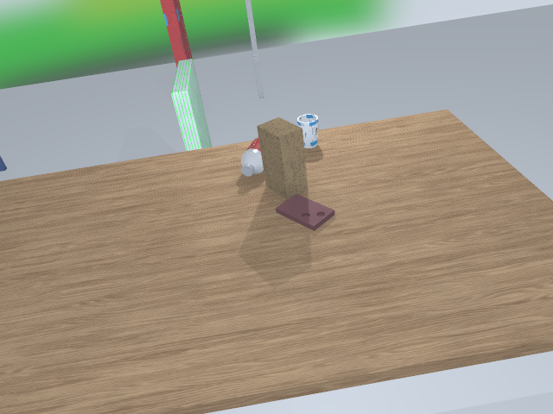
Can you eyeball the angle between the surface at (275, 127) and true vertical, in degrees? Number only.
90

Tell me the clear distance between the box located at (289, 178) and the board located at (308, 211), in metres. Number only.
0.006

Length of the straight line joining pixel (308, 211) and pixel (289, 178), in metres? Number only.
0.092

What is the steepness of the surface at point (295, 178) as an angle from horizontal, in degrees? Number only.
90

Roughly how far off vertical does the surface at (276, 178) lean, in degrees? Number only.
0

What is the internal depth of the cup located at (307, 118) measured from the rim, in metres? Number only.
0.070

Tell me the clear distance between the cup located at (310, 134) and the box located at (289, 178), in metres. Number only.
0.139

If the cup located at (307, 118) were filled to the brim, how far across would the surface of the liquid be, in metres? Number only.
0.047

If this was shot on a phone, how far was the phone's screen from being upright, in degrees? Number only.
35

